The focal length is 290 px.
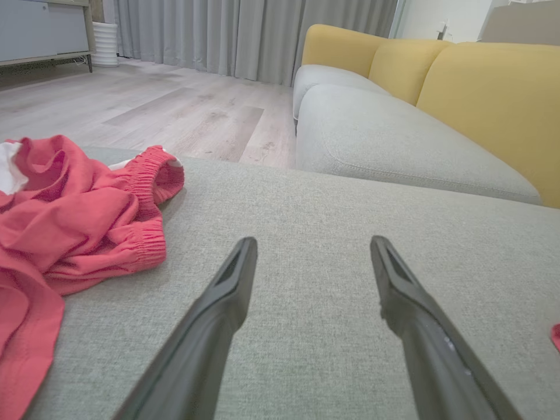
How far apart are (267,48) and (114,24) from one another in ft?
4.857

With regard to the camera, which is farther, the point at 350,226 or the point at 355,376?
the point at 350,226

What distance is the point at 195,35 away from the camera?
3.293 m

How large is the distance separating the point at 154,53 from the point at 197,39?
52.1 centimetres

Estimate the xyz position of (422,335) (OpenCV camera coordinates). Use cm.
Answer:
(3.4, 3.0, 6.3)

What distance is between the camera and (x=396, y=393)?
0.478 ft

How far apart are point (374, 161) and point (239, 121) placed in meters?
1.481

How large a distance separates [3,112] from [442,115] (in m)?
2.101

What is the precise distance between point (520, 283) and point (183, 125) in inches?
68.02

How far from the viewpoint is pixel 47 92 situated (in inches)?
74.23

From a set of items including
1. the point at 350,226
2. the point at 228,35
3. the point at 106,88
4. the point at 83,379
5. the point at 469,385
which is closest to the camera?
the point at 469,385

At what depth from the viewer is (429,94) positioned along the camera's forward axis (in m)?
1.367

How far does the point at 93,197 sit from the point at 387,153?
55.6 centimetres

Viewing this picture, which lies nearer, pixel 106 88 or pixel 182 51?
pixel 106 88

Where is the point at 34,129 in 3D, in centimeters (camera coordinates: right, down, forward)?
(-109.9, -36.2, 137.4)

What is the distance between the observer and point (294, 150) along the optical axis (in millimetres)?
1594

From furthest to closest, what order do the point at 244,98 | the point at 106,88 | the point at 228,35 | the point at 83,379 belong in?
the point at 228,35
the point at 244,98
the point at 106,88
the point at 83,379

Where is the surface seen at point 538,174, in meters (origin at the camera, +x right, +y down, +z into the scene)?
(0.679, -0.096, 0.669)

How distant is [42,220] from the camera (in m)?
0.181

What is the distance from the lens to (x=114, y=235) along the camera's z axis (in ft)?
0.666

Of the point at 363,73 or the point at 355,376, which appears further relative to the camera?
the point at 363,73

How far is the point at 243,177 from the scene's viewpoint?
0.359 meters

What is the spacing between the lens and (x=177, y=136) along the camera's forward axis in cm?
151.3
